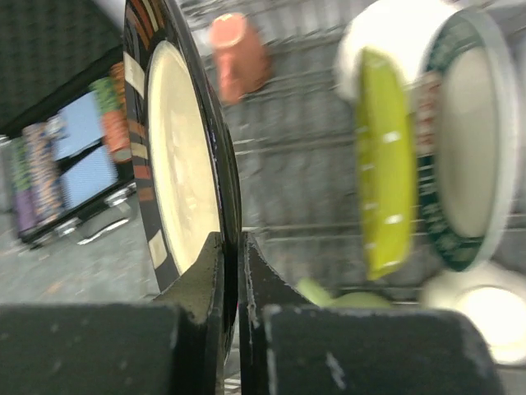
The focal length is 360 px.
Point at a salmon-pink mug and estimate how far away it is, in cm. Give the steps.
Position in the image: (239, 58)
Edge pixels: (213, 61), (267, 52)
Apparent size = √((267 - 213)² + (61 - 52)²) = 55 px
Physical size ≈ 7.0 cm
Distance from the camera = focal length · physical size / apparent size = 360 · 7.0 / 55 = 45.8 cm
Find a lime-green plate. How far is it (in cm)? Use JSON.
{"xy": [383, 164], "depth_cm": 22.1}
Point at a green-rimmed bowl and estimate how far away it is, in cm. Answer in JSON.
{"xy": [466, 141], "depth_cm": 28.1}
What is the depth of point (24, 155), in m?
0.58
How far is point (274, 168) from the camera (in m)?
0.45
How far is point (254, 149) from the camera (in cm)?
47.0
